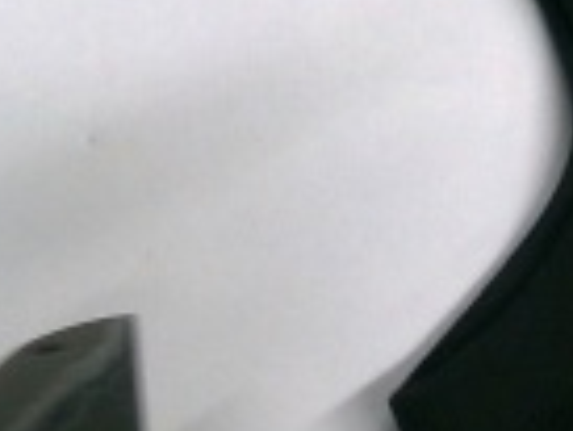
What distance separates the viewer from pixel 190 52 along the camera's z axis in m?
0.15

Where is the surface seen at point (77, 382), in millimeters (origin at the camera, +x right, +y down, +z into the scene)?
(-18, 15, 82)

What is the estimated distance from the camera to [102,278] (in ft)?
0.41

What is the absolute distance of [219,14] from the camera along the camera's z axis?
152 millimetres

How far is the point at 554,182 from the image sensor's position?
142mm

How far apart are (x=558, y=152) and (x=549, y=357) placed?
39 mm

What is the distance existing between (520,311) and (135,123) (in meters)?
0.06

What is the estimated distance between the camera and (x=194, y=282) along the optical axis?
127 millimetres

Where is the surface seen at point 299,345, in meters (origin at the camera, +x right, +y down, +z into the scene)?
(0.002, 0.018, 0.124)

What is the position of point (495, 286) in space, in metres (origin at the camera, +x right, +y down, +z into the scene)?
(0.030, 0.010, 0.129)

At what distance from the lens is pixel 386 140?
143 millimetres

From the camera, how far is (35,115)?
13.8 centimetres

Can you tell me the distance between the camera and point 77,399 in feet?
0.26

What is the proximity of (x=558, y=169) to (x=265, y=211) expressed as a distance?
4.8 cm

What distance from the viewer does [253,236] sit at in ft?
0.43
